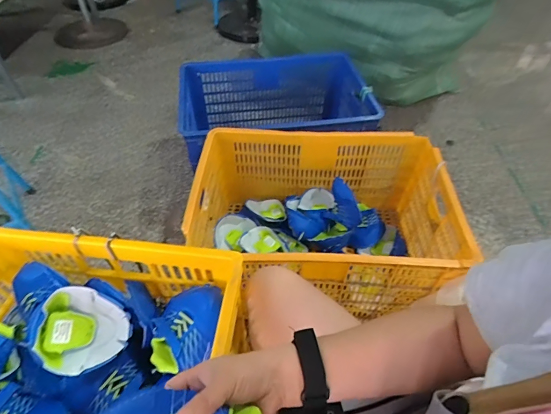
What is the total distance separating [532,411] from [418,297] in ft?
2.096

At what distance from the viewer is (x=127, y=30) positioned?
235.2cm

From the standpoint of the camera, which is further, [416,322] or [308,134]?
[308,134]

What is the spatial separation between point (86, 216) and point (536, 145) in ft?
5.758

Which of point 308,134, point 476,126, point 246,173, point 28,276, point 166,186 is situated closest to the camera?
point 28,276

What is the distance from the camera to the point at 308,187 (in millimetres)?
1099

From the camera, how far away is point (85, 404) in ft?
1.797

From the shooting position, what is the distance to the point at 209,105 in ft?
4.543

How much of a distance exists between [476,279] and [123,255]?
0.514m

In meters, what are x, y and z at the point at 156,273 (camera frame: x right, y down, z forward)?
(-0.215, 0.120, 0.633)

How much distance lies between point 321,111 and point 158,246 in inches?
42.25

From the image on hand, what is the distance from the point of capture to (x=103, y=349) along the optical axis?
56.4 centimetres

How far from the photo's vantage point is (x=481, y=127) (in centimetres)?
150.5

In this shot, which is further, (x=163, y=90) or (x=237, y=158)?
(x=163, y=90)

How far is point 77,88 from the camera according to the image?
5.622ft

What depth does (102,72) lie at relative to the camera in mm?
1822

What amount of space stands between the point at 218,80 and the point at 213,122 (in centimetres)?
17.1

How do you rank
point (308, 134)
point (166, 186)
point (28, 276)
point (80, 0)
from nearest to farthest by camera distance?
point (28, 276), point (308, 134), point (166, 186), point (80, 0)

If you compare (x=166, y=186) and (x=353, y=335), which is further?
(x=166, y=186)

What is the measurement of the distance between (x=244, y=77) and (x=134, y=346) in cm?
104.3

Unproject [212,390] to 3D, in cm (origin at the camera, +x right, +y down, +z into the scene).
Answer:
(-5.5, 15.9, 30.4)

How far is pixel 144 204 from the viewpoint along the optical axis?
120.2cm

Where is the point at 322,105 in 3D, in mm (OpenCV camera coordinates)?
(194, -415, 1437)
